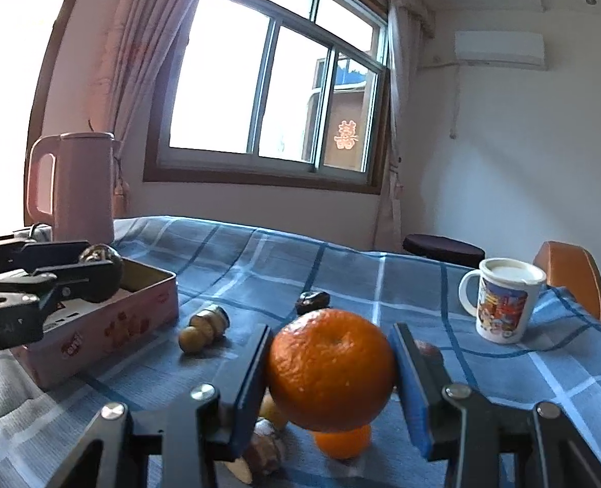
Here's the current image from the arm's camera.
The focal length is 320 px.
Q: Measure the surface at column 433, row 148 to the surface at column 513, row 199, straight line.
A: The segment joining the surface at column 433, row 148 and the surface at column 513, row 199 has a length of 0.83 m.
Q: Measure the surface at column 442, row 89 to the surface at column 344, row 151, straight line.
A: The segment joining the surface at column 442, row 89 and the surface at column 344, row 151 has a length of 1.11 m.
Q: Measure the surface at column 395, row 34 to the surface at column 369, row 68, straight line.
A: The segment joining the surface at column 395, row 34 and the surface at column 369, row 68 has a length of 0.37 m.
